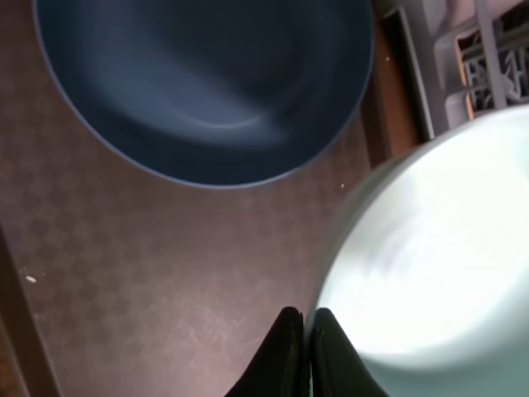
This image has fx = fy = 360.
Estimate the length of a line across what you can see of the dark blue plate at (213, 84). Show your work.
Physical span ≈ 18.3 cm
Edges: (63, 93), (362, 93)
Span in pixels = 362 − 63 = 299 px
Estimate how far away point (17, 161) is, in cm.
23.7
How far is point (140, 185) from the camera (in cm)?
25.9
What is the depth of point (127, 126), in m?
0.232
